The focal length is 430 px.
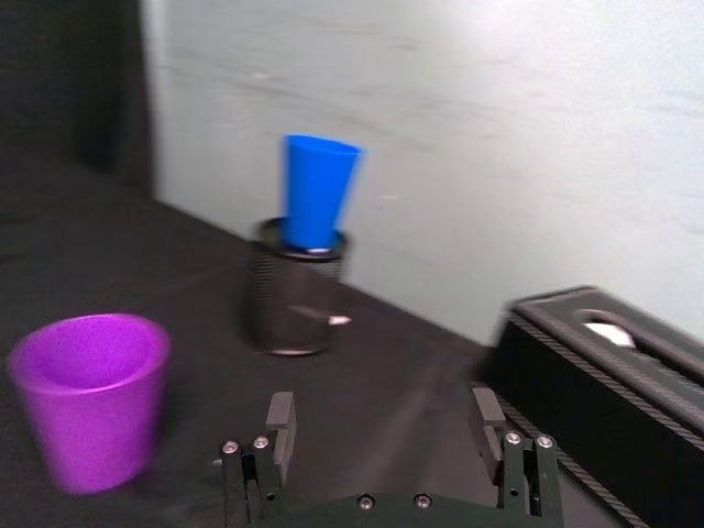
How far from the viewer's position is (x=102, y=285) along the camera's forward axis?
0.419m

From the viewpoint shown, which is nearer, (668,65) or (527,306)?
(527,306)

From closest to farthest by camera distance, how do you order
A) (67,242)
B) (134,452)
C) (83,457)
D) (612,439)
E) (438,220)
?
(83,457)
(134,452)
(612,439)
(67,242)
(438,220)

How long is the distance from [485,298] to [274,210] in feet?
1.501

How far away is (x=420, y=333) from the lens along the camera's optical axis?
1.486 ft

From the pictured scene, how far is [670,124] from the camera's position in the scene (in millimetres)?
532

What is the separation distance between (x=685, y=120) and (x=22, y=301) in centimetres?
73.9

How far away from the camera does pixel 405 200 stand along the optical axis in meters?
0.744

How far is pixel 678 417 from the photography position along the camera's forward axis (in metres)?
0.251

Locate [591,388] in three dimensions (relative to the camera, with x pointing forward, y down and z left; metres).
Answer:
(0.289, 0.084, -0.161)

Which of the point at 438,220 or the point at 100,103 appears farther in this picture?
the point at 100,103

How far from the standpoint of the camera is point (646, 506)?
0.268 metres

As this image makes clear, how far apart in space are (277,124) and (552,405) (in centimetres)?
70.6

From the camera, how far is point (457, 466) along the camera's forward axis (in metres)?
0.303

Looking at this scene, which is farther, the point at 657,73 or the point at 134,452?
the point at 657,73

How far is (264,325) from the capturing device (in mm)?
370

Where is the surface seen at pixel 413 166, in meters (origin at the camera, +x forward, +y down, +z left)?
(0.720, -0.163, -0.102)

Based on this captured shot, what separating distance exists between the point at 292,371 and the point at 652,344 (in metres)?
0.291

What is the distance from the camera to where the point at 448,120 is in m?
0.669

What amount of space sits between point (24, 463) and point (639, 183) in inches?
27.00

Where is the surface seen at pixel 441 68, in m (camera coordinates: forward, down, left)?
(0.653, -0.297, -0.137)

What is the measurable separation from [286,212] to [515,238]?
440 mm

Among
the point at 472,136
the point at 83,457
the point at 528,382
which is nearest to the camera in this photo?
the point at 83,457
